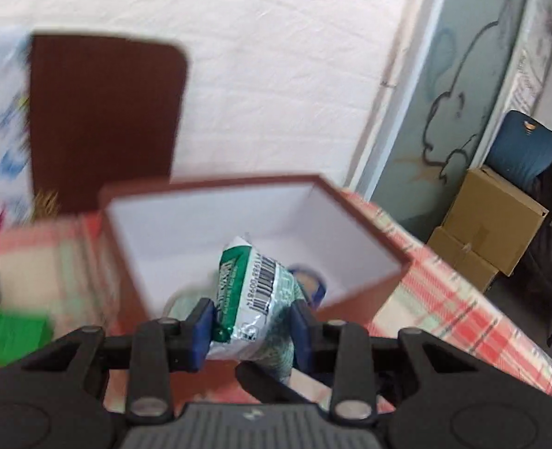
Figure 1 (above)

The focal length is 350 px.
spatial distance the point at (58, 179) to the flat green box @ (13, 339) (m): 0.212
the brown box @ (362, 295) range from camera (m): 0.291
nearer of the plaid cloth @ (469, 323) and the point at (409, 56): plaid cloth @ (469, 323)
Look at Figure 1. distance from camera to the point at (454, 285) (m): 0.510
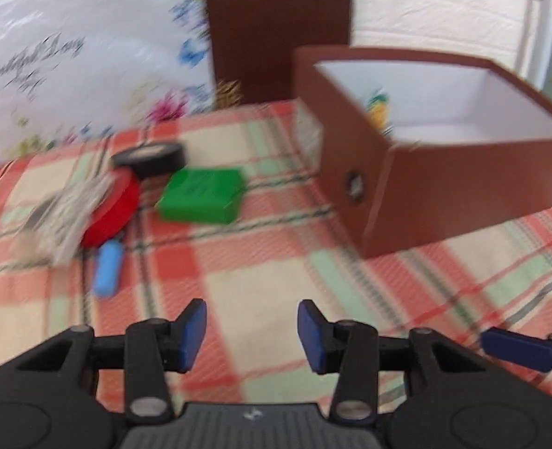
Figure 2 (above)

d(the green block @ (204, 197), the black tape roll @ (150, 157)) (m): 0.065
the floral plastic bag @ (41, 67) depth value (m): 0.304
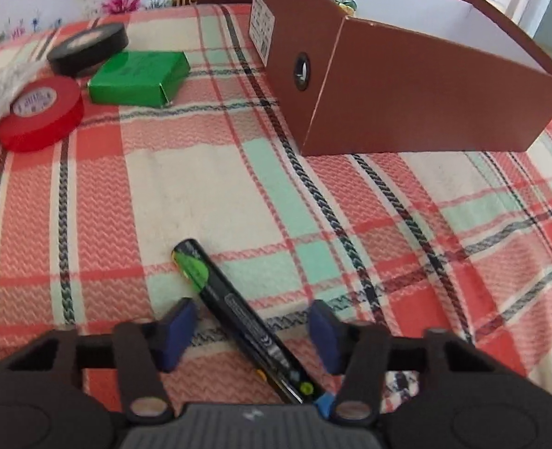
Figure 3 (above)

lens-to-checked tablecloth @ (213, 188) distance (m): 0.189
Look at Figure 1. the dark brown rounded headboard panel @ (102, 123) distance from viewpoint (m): 0.356
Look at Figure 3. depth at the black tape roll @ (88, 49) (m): 0.215
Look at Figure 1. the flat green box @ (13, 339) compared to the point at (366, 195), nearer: flat green box @ (13, 339)
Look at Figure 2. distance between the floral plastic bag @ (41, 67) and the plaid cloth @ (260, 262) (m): 0.338
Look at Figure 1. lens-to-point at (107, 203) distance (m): 0.263
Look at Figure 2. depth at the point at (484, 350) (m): 0.177
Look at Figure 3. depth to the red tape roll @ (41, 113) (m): 0.179
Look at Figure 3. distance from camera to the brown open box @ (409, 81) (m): 0.178
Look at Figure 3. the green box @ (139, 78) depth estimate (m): 0.210
